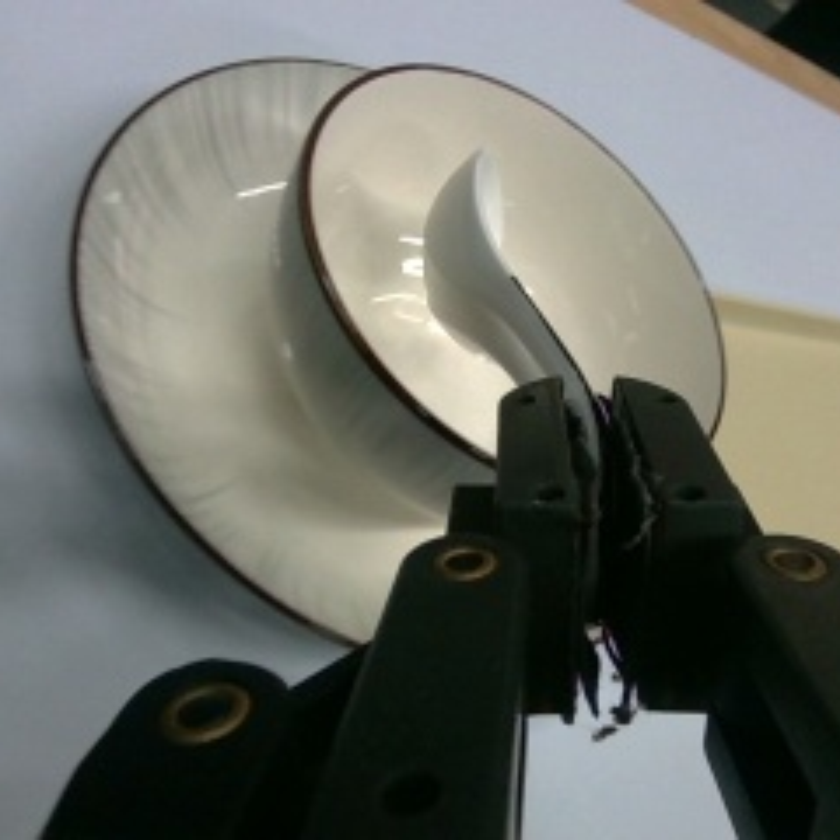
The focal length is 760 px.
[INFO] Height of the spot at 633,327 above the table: 56 millimeters
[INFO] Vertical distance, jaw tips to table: 97 millimeters
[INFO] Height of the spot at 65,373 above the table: 0 millimeters
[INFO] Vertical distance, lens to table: 175 millimeters
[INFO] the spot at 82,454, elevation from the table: 0 millimeters
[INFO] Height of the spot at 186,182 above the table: 16 millimeters
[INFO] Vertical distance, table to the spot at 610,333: 52 millimeters
